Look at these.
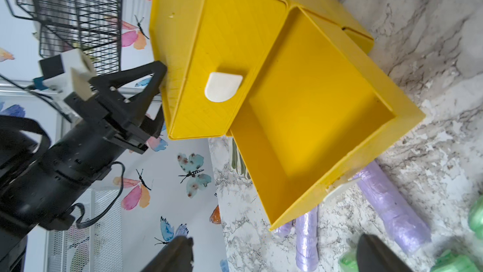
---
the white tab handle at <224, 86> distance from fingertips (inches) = 6.5
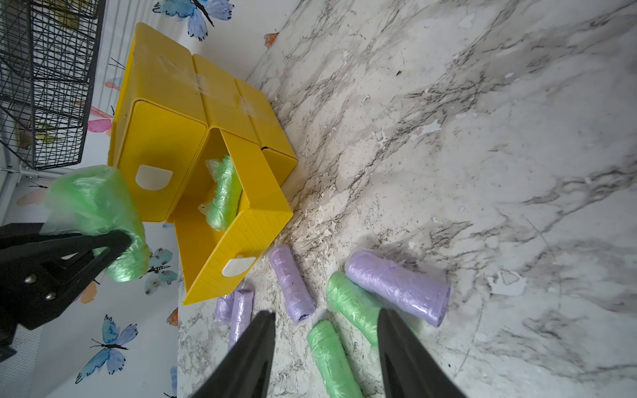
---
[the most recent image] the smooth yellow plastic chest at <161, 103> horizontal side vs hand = left
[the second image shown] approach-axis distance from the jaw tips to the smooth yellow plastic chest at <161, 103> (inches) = 7.7
